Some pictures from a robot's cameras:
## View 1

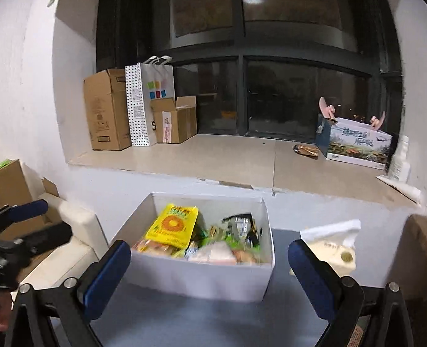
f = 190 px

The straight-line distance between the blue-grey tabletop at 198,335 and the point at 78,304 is 29 centimeters.
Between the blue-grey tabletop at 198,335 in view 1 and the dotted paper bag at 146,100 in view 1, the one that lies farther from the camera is the dotted paper bag.
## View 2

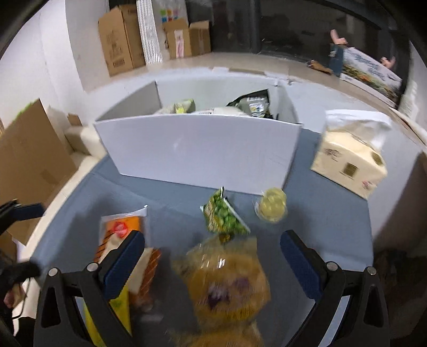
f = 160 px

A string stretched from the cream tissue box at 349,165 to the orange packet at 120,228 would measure 36 centimeters.
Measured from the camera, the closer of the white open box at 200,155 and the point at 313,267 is the point at 313,267.
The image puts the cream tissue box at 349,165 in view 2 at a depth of 19 centimeters.
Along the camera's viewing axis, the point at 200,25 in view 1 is 83 centimeters out.
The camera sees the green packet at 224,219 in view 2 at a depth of 17 centimeters.
